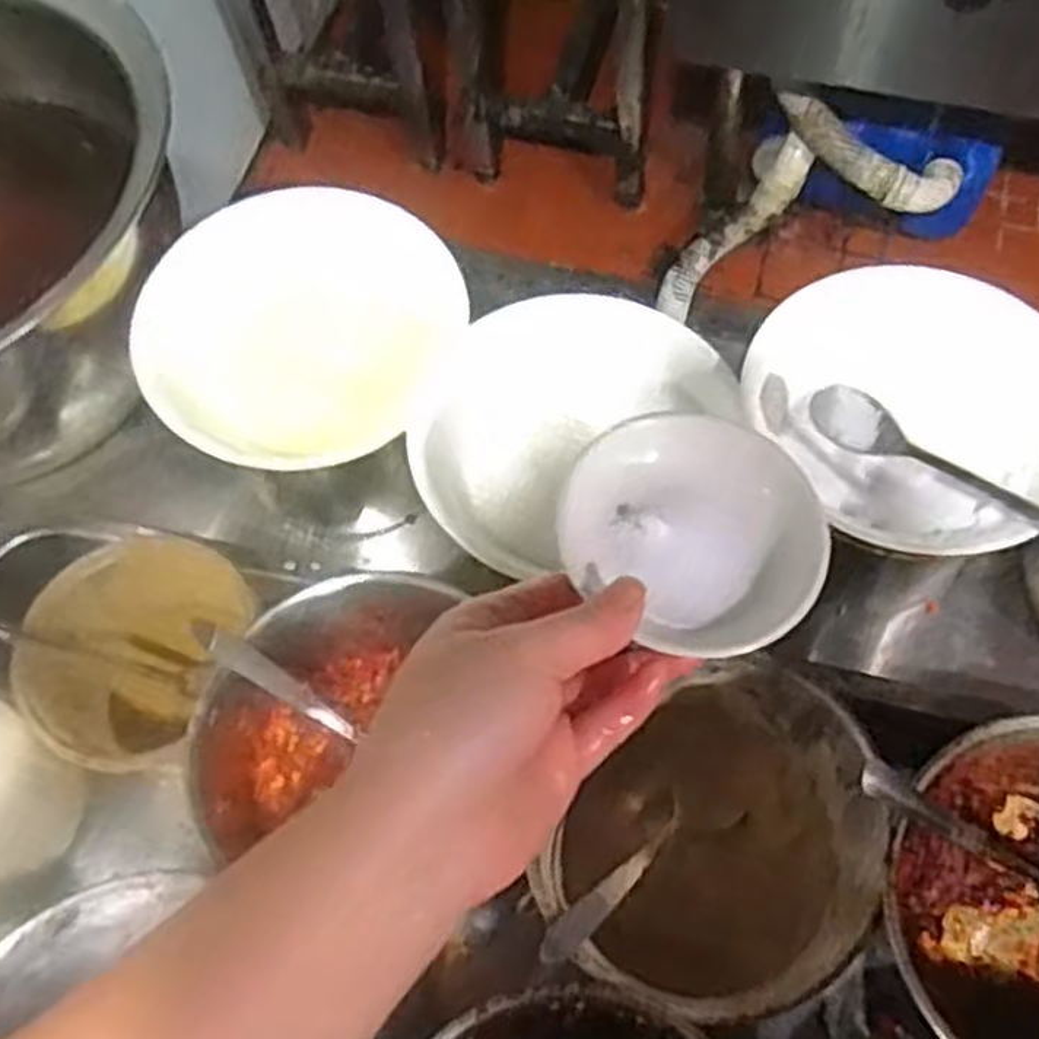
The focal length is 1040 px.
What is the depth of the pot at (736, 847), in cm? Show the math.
Edges: (832, 697), (631, 997)
Physical size ≈ 15.0 cm
Size in the image = √((832 - 631)² + (997 - 697)²) = 361 px
Depth = focal length · physical size / size in the image = 1040 · 15.0 / 361 = 43.2 cm
